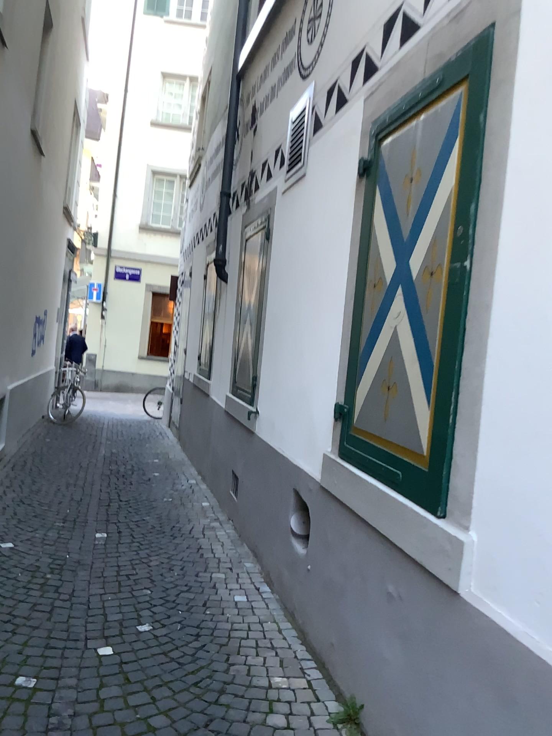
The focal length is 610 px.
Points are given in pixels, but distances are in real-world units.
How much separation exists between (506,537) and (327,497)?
4.42 feet

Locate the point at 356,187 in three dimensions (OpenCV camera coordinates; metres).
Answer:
(0.37, -0.78, 2.75)

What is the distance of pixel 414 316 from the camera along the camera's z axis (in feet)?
7.26

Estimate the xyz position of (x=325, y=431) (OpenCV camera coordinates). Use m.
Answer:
(0.25, 0.36, 3.07)

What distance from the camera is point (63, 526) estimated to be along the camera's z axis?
4332 mm

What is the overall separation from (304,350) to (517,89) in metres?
2.01

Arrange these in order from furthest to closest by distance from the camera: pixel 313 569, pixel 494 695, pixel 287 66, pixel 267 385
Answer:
pixel 287 66 → pixel 267 385 → pixel 313 569 → pixel 494 695

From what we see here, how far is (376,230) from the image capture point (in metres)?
2.60

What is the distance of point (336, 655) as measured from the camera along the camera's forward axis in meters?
2.60

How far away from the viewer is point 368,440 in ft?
8.22

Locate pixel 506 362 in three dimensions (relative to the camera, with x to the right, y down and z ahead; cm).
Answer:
(63, 1, 166)

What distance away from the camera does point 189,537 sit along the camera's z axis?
440 centimetres

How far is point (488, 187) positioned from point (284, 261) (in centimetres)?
233

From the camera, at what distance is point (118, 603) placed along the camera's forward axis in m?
3.22

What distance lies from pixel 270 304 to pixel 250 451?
1083 mm

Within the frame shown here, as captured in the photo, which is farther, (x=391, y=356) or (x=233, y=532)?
(x=233, y=532)

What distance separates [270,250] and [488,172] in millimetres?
2718

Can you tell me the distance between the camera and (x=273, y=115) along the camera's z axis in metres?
4.84

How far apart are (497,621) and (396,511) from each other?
0.62 metres

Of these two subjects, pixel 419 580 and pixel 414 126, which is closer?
pixel 419 580

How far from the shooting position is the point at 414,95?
2.33 meters

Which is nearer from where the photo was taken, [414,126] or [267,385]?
[414,126]

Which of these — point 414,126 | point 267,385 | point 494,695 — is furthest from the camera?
point 267,385
